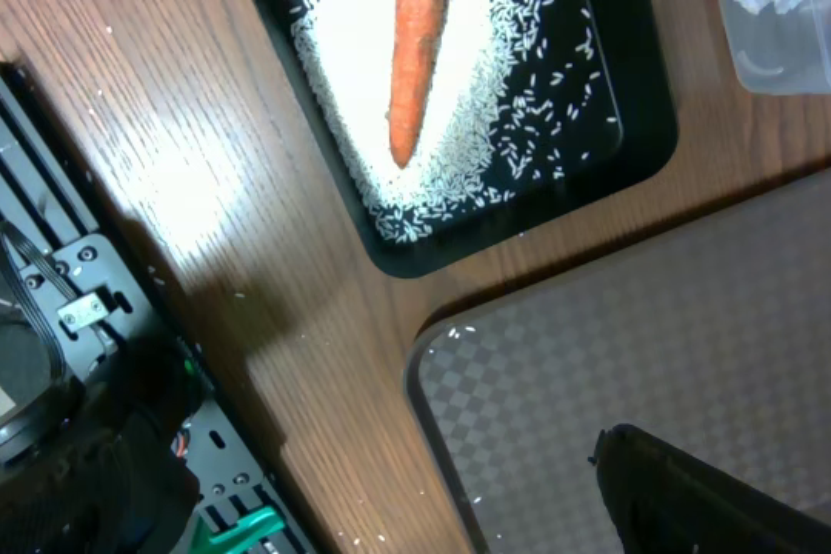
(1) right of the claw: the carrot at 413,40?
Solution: yes
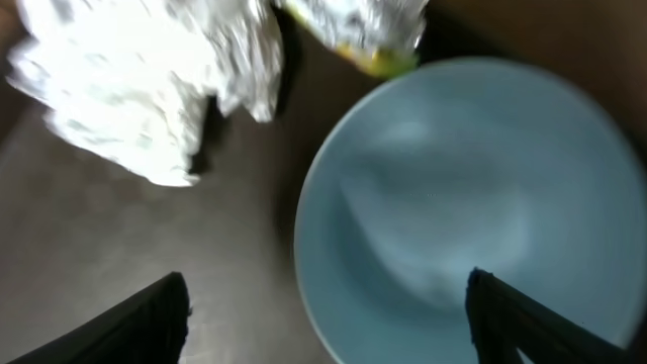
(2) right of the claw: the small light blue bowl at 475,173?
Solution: yes
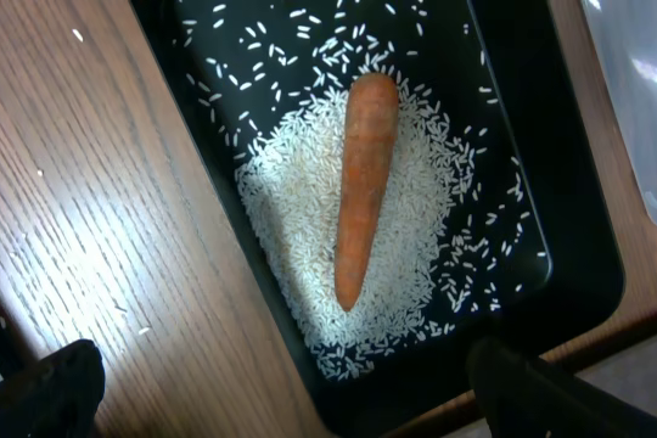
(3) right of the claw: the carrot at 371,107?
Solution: yes
